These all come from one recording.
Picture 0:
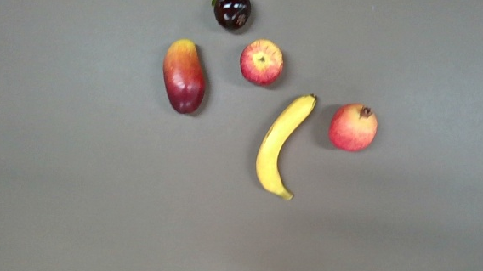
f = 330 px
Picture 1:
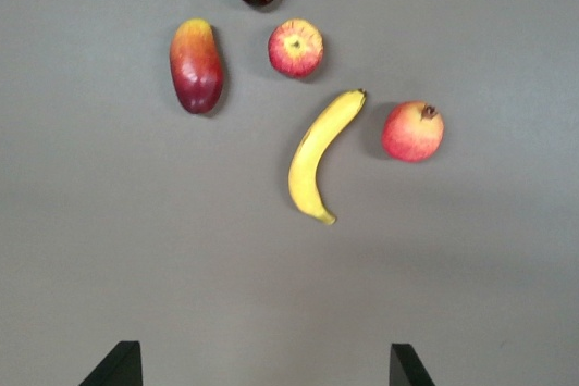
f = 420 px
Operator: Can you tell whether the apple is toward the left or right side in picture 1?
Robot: Right
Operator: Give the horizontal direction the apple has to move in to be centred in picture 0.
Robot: Left
